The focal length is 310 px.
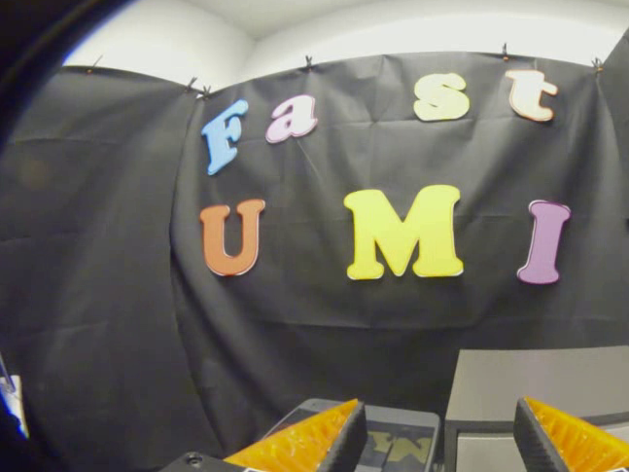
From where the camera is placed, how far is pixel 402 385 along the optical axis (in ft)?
2.955

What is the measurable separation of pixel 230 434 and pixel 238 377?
14.97 inches

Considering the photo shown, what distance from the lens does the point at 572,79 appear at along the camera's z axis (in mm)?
753

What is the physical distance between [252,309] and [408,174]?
0.786 meters

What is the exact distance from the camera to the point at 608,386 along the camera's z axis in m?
0.246

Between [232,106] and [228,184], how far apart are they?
0.484m

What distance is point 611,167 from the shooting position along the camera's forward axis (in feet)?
2.111

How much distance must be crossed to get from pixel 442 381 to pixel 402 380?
0.135 meters

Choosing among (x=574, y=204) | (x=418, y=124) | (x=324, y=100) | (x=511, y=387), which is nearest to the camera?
(x=511, y=387)

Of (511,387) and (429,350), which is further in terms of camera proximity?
(429,350)

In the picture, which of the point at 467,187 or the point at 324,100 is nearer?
the point at 467,187

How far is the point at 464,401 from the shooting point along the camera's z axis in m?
0.331

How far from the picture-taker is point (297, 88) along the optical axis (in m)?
1.231

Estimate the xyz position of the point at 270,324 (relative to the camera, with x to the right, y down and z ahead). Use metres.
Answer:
(-0.181, 0.360, 1.129)

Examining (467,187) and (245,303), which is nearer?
(467,187)

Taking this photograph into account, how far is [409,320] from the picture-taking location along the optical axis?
35.38 inches

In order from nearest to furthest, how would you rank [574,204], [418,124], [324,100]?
[574,204], [418,124], [324,100]

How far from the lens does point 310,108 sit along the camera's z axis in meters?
1.154

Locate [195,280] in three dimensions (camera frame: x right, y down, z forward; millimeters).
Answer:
(-531, 186, 1273)

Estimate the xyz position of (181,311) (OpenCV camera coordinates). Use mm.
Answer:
(-639, 338, 1290)

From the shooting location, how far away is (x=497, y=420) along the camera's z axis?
259 mm

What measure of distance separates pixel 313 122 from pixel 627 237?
118.8 cm

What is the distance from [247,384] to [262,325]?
0.329 m
